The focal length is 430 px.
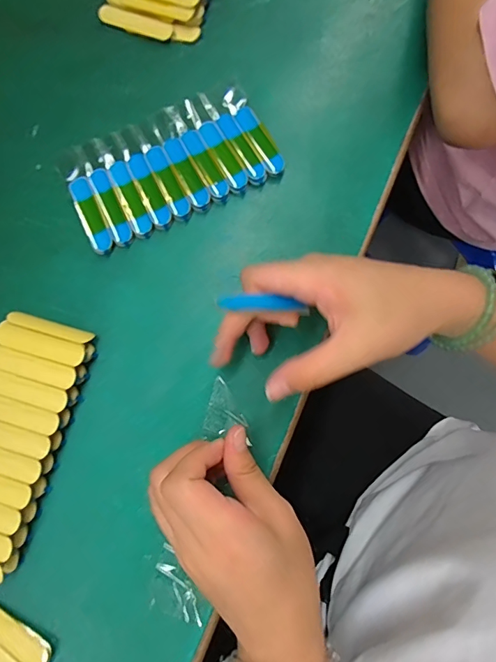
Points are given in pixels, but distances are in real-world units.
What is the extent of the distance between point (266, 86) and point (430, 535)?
33.9 centimetres

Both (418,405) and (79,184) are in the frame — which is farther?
(418,405)

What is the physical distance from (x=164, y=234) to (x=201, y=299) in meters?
0.055

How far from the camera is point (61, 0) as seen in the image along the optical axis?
0.365m

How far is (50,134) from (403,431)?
1.490 feet

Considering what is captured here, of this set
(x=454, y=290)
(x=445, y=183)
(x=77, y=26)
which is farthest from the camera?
(x=445, y=183)

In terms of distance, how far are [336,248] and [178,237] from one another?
0.384ft

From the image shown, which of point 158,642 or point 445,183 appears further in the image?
point 445,183

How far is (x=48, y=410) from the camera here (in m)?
0.282

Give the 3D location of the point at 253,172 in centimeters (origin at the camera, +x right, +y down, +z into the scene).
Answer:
(0.4, -11.7, 32.0)

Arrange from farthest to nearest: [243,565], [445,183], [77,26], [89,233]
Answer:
[445,183] → [77,26] → [89,233] → [243,565]

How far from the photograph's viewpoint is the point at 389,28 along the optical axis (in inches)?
14.01

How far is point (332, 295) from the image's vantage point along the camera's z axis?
238 millimetres

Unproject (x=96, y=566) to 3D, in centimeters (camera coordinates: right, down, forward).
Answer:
(-9.8, 15.2, 28.0)

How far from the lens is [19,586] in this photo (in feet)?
0.910

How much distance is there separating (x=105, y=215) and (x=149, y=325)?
0.286 feet

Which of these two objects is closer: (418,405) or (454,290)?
(454,290)

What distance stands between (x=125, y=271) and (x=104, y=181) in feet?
0.233

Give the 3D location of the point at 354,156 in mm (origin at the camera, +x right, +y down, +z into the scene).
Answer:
(82, -135, 336)

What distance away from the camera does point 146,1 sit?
347 mm

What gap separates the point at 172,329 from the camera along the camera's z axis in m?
0.312

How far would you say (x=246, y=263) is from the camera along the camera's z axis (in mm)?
321

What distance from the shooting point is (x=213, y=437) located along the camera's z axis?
0.293m
